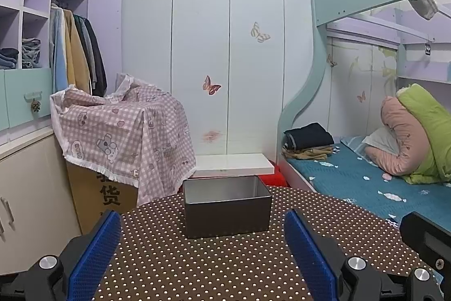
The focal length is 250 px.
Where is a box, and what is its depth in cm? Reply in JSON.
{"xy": [231, 204], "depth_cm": 39.1}
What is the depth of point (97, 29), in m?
1.506
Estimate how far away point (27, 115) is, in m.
0.917
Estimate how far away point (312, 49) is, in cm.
166.5
